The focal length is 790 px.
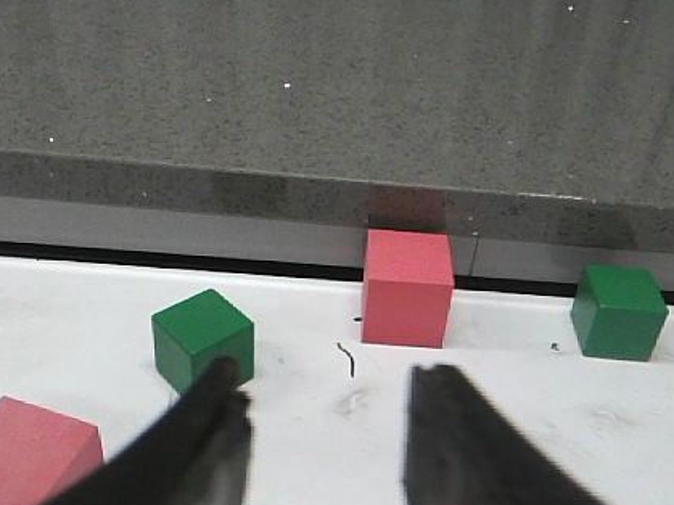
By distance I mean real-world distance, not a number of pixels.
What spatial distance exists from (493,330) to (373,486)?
17.3 centimetres

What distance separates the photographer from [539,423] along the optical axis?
51.8 cm

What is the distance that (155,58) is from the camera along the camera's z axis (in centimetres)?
71.6

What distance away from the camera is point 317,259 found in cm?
62.1

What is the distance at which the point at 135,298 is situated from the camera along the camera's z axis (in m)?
0.592

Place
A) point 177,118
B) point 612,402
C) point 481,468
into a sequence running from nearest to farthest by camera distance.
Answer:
point 481,468, point 612,402, point 177,118

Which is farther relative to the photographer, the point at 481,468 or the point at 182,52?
the point at 182,52

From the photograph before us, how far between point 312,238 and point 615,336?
0.232m

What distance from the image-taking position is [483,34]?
0.831 m

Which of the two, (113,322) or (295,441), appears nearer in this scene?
(295,441)

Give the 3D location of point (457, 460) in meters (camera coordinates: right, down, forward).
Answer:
(0.015, 0.026, 0.098)

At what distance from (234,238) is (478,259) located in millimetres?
191

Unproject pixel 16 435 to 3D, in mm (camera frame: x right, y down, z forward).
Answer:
(-164, 93, 410)

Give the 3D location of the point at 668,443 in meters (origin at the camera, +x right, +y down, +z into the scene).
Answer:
(0.213, 0.122, 0.512)

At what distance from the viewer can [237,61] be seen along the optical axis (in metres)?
0.726

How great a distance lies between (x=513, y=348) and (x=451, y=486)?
1.609 feet

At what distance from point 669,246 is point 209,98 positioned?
384mm

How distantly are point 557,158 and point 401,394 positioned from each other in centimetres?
23.0

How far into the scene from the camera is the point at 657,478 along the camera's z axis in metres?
0.489

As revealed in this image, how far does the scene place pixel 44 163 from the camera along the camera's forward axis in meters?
0.576

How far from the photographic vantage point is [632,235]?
58.9 cm

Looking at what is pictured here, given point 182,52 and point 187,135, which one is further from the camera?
point 182,52

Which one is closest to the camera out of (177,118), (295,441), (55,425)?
(55,425)
